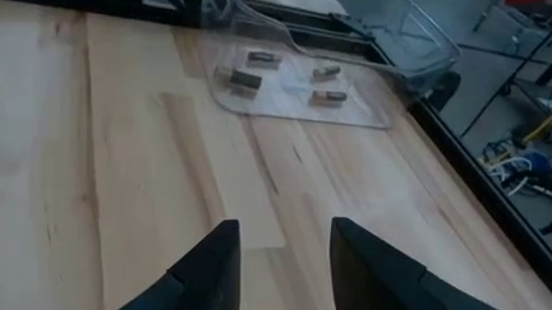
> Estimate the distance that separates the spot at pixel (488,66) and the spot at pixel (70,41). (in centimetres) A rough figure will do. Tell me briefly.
Straight-line distance, the spot at pixel (488,66) to the spot at pixel (70,41): 349 centimetres.
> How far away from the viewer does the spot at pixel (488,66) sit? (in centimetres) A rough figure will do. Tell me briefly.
From where the picture was taken, the spot at pixel (488,66) is about 333 centimetres away.
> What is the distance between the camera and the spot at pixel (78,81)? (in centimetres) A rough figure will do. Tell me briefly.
The spot at pixel (78,81) is at a depth of 35 centimetres.
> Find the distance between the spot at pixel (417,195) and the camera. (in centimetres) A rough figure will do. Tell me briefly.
In this image, the depth of the spot at pixel (417,195) is roughly 43 centimetres.
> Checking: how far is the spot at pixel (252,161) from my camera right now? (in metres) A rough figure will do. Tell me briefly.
From where the picture was taken, the spot at pixel (252,161) is about 0.37 metres away.
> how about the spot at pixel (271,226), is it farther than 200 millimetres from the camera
yes
